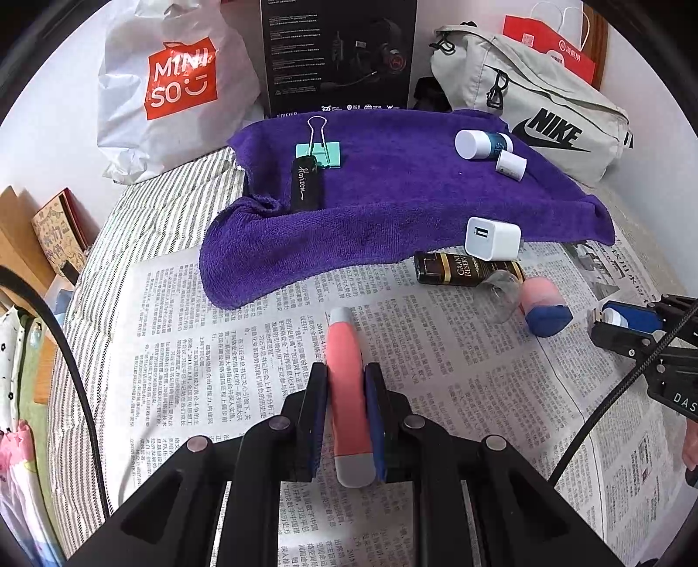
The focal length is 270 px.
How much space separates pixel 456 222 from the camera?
158mm

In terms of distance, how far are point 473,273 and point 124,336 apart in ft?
0.760

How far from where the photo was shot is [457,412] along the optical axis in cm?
11.4

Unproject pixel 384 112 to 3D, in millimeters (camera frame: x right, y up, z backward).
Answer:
(48, 230, -261)

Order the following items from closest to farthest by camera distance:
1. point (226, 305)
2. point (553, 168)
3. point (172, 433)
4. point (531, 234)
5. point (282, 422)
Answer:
point (282, 422) < point (172, 433) < point (226, 305) < point (531, 234) < point (553, 168)

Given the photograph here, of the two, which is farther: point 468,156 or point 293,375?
point 468,156

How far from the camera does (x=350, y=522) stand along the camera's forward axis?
86 mm

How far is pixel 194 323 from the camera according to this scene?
142 mm

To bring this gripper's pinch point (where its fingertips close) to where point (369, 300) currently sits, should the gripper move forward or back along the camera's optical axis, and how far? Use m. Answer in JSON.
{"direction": "forward", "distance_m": 0.023}

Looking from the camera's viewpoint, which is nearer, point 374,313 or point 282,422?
point 282,422

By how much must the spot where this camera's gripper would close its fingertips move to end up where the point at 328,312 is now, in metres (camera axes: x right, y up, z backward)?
(-0.009, 0.030, -0.018)

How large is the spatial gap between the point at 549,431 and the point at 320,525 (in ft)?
0.407

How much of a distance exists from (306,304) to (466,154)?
0.832 feet

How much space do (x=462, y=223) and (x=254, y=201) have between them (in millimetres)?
134

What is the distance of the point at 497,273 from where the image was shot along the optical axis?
0.144 metres

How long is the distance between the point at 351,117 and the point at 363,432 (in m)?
0.312

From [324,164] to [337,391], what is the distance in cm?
20.1

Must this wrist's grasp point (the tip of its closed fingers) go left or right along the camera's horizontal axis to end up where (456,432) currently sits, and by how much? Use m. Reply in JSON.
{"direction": "right", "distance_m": 0.052}

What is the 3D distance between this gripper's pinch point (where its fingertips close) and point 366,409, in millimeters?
27

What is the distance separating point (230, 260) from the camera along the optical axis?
135mm

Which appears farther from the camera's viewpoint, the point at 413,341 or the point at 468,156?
the point at 468,156

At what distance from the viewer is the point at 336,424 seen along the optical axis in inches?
4.12

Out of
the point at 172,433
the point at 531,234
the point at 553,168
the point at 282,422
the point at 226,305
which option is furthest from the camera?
the point at 553,168

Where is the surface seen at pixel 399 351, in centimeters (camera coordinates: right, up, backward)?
(2.8, -2.5, -13.5)

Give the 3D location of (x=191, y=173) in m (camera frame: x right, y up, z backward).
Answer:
(-0.183, 0.154, -0.254)

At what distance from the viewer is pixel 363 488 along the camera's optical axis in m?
0.096

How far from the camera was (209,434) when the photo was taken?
107mm
